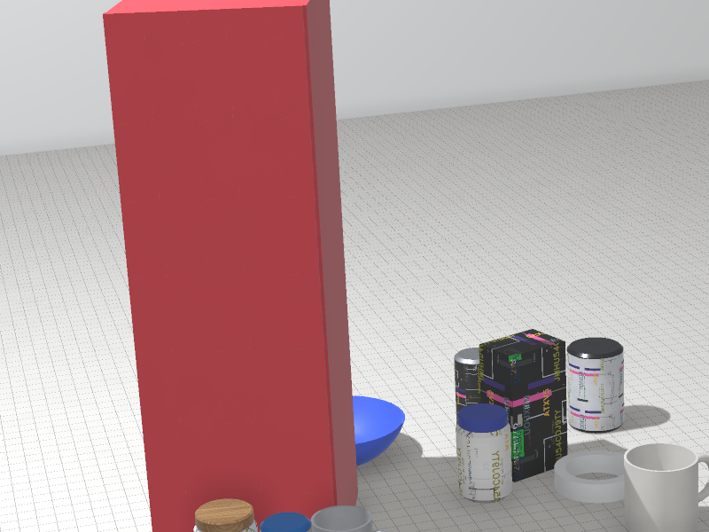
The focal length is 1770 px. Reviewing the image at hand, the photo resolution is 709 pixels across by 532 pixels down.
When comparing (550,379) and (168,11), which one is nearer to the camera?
(168,11)

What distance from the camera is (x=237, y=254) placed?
6.097ft

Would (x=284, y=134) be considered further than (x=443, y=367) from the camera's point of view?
No

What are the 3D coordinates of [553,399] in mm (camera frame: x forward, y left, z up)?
(2190, -246, -165)

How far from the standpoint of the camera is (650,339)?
8.703 feet

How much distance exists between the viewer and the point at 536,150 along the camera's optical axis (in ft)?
12.58

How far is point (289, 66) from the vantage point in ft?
5.89

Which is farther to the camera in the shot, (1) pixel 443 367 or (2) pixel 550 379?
(1) pixel 443 367

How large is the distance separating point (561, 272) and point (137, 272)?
125.7 centimetres

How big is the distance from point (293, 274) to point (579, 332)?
3.076ft

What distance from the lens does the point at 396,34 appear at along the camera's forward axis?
4217 mm

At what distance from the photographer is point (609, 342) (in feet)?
7.63

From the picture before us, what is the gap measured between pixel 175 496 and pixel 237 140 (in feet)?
1.35

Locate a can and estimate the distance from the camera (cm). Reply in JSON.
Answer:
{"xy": [596, 385], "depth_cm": 229.5}

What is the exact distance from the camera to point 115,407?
250.3 centimetres

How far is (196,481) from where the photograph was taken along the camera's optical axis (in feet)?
6.37

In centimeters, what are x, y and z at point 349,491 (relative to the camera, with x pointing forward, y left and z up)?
(207.9, 0.6, -26.5)

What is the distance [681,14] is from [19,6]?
1616 millimetres
